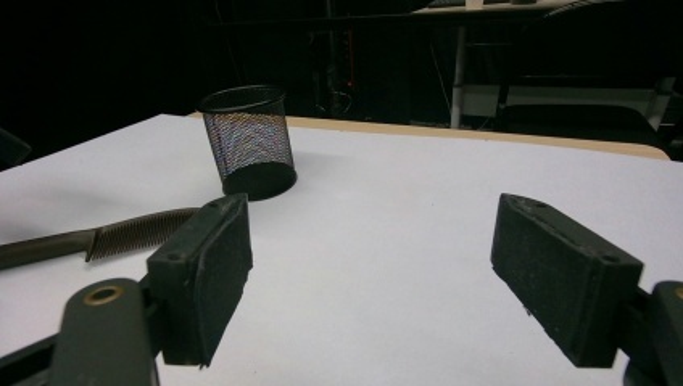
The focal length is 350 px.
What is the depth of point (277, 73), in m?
1.68
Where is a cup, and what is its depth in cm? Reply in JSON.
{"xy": [242, 110], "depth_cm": 31.0}
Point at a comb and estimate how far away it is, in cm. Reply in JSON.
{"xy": [140, 232], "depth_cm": 31.7}
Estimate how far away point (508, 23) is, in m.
0.98
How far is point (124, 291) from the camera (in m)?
0.06
